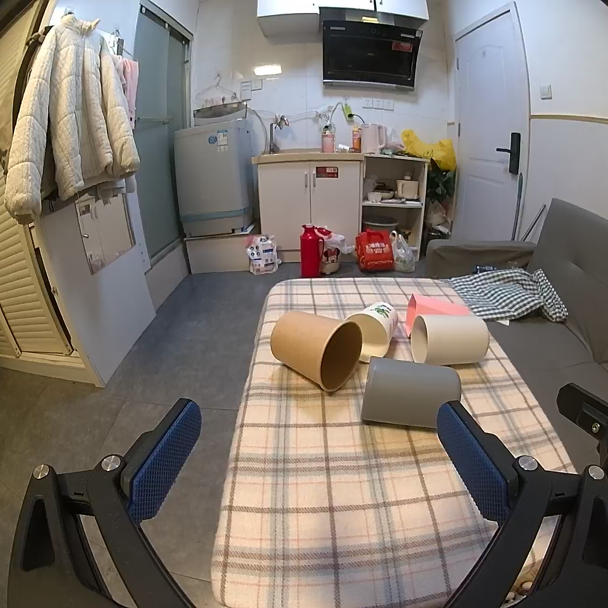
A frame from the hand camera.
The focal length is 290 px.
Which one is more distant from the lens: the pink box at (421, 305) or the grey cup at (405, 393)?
the pink box
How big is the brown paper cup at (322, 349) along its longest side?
12 centimetres
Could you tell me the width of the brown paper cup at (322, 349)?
7 centimetres
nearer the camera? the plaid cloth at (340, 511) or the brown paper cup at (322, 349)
the plaid cloth
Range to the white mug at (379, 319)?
36 centimetres
